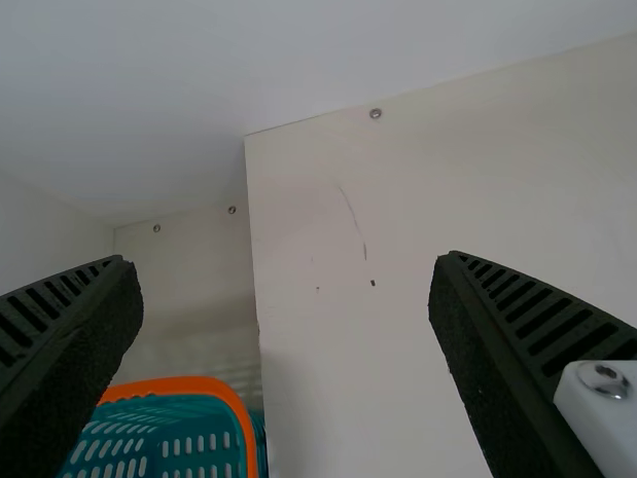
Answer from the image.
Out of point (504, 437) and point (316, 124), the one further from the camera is point (316, 124).
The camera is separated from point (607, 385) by 0.062 meters.
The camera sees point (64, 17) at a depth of 0.347 meters.
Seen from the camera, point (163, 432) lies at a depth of 0.459 meters.
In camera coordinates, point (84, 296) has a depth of 0.092 meters.
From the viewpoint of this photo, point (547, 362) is 0.074 meters away.
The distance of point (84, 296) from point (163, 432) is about 0.440 meters.
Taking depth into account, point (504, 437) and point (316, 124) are 0.478 meters apart.
